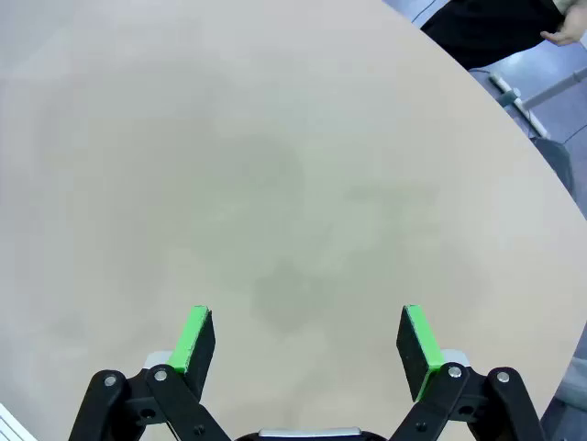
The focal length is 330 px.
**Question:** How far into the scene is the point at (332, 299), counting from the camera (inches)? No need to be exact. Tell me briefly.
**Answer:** Somewhere near 10 inches.

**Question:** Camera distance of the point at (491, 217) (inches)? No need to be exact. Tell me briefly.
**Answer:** Roughly 12 inches from the viewpoint.

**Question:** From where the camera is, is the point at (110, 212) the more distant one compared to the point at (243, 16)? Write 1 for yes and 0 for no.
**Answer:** 0

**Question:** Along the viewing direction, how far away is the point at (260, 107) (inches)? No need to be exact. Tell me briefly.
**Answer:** Roughly 11 inches.

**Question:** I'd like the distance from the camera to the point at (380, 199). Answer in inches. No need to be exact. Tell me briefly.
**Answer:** Around 11 inches.

